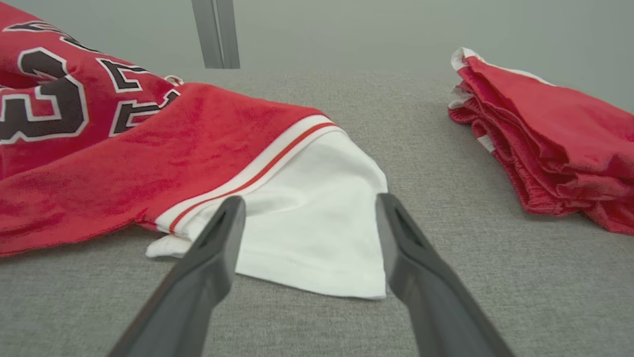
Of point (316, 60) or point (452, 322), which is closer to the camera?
point (452, 322)

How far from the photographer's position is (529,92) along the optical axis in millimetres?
255

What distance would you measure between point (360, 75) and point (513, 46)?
1.555 feet

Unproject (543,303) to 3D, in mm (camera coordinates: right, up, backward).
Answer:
(120, -66, -177)

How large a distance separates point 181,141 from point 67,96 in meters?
0.072

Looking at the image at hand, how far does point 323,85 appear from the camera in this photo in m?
0.350

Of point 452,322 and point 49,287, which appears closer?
point 452,322

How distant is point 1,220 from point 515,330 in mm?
273

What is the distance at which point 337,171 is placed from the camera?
211 millimetres

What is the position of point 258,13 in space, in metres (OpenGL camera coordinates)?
(-0.111, 0.314, -0.613)

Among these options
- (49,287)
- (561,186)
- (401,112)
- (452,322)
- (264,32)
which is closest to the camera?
(452,322)

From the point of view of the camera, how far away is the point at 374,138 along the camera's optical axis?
0.273 meters

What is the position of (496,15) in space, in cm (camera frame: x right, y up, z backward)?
(34.0, 30.8, -62.8)

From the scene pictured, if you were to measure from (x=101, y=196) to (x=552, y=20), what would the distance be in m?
0.797

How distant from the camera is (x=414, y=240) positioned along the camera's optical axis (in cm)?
8.9

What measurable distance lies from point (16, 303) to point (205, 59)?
61.0 cm

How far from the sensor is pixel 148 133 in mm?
200

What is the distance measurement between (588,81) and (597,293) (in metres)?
0.741

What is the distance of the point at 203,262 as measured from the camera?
0.077 metres

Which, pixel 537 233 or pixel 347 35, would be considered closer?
pixel 537 233

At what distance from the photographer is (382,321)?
0.163 metres

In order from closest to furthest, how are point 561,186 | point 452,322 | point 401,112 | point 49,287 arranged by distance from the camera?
point 452,322
point 49,287
point 561,186
point 401,112

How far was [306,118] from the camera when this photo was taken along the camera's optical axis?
0.214 metres
